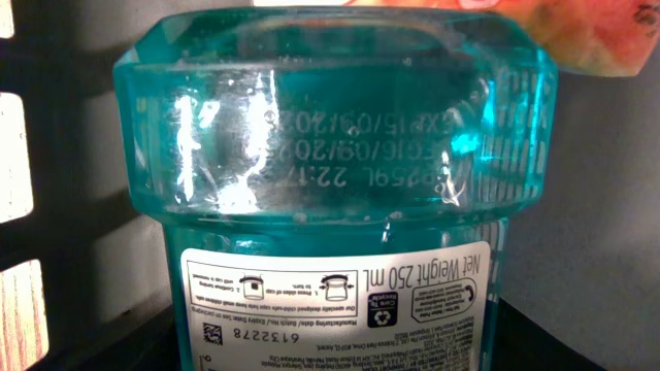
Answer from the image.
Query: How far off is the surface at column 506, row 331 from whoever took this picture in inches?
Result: 2.6 in
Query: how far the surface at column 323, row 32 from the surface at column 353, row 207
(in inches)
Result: 1.1 in
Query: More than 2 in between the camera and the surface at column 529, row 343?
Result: yes
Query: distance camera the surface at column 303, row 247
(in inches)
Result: 2.1 in
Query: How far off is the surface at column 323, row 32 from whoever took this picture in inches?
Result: 2.0 in
